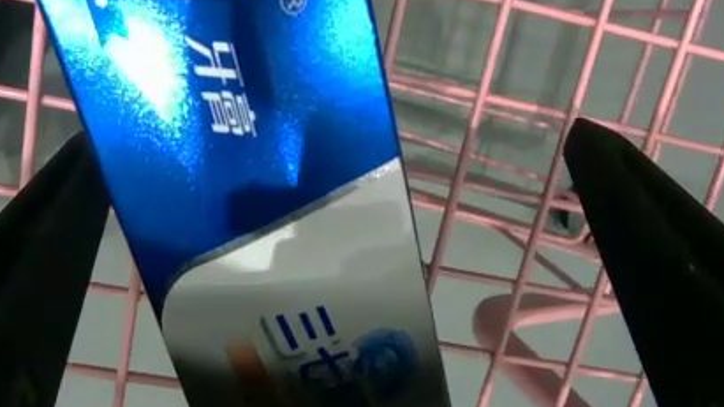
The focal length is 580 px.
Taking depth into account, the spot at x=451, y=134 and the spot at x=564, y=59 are 0.17 m apart.
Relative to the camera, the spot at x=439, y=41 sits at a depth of 0.74 m.
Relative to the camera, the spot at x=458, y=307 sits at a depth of 0.85 m.
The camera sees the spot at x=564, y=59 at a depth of 0.76 m.
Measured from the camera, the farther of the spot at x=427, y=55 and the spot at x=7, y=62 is the spot at x=427, y=55.
